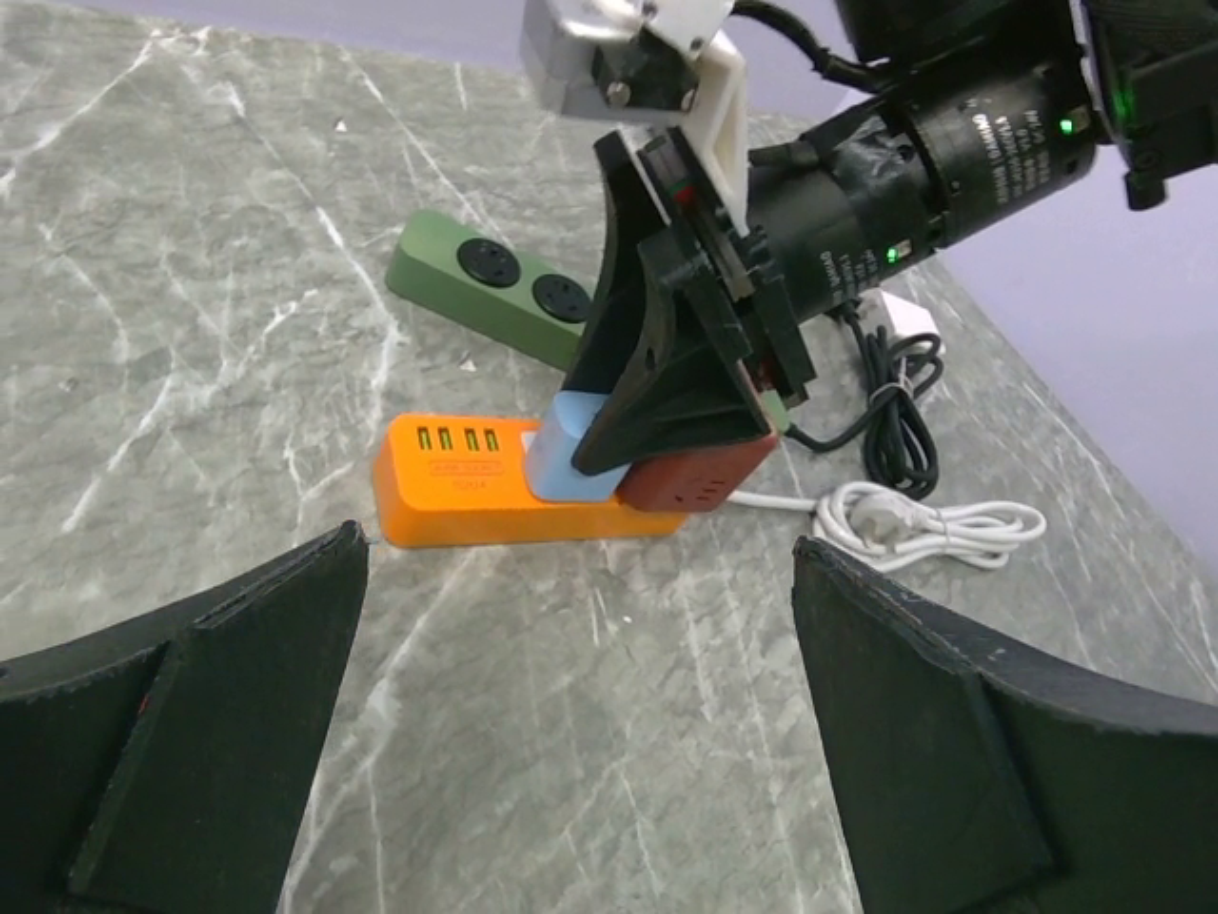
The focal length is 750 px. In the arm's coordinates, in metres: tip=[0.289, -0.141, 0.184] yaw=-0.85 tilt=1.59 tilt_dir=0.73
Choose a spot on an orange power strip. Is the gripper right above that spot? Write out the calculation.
Orange power strip: pixel (450, 486)
Going straight down, the gripper lands at: (388, 787)
Offset right in the image ≈ -0.004 m
Offset up in the image ≈ 0.112 m
Image right, in the arm's axes = (cos(yaw), sin(yaw)) = (cos(-0.85), sin(-0.85)) = (0.660, -0.751)
Image up, in the arm's axes = (-sin(yaw), cos(yaw)) = (0.751, 0.660)
Move = offset right × image right + offset up × image up = -0.004 × (0.660, -0.751) + 0.112 × (0.751, 0.660) = (0.081, 0.077) m
New position = tip + move = (0.289, -0.141) + (0.081, 0.077) = (0.370, -0.064) m
Length of the move = √(0.081² + 0.077²) = 0.112 m
Lined up (within 0.02 m)? 0.112 ≥ 0.02, so no
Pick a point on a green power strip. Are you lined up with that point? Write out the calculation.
Green power strip: pixel (453, 271)
Going straight down, the gripper lands at: (388, 787)
Offset right in the image ≈ -0.025 m, ignoring height (the point only appears right of the landing spot because of the viewpoint)
Offset up in the image ≈ 0.251 m
Image right, in the arm's axes = (cos(yaw), sin(yaw)) = (cos(-0.85), sin(-0.85)) = (0.660, -0.751)
Image up, in the arm's axes = (-sin(yaw), cos(yaw)) = (0.751, 0.660)
Move = offset right × image right + offset up × image up = -0.025 × (0.660, -0.751) + 0.251 × (0.751, 0.660) = (0.172, 0.184) m
New position = tip + move = (0.289, -0.141) + (0.172, 0.184) = (0.461, 0.043) m
Length of the move = √(0.172² + 0.184²) = 0.252 m
Lined up (within 0.02 m)? 0.252 ≥ 0.02, so no
